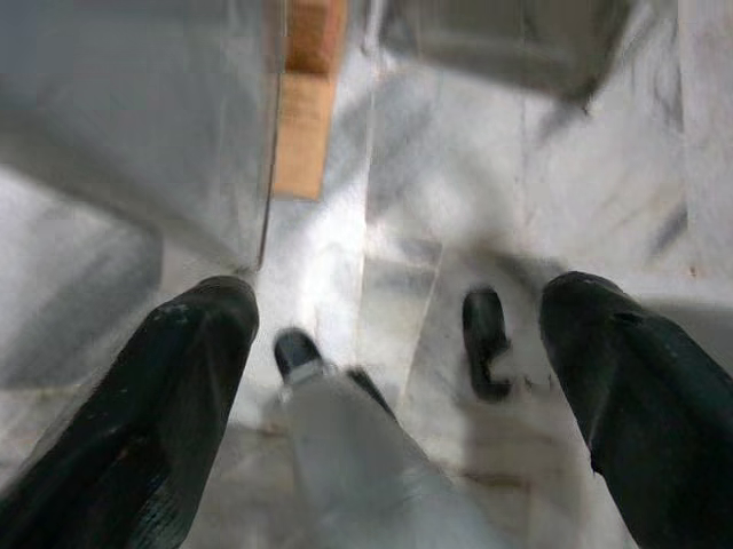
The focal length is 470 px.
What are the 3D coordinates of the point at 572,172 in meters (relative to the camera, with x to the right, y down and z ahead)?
(0.328, -0.168, 0.754)

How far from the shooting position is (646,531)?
0.069 metres

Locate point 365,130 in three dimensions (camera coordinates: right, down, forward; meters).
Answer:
(-0.007, -0.222, 0.715)

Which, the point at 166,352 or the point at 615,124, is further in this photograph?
the point at 615,124

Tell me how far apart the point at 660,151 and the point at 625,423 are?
2.840ft

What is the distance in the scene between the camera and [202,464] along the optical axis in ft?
0.247

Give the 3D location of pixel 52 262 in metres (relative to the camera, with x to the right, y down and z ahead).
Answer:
(-0.455, -0.018, 0.660)

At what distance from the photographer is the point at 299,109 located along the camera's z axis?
0.699m

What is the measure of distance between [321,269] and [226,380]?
61.5 cm

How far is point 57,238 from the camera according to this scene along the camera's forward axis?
0.662 meters

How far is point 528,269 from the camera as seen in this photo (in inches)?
29.09

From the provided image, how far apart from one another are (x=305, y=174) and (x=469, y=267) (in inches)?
11.35

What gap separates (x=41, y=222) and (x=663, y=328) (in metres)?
0.788

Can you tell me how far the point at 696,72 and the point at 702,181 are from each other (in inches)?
7.33

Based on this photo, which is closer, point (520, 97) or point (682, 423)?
point (682, 423)

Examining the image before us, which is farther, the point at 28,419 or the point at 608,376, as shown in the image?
the point at 28,419

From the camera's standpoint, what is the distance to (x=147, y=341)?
0.068m

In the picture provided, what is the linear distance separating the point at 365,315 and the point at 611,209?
0.440 meters

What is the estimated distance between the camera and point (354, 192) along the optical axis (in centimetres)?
70.8

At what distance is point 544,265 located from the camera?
2.436 ft

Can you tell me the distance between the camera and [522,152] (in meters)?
0.745
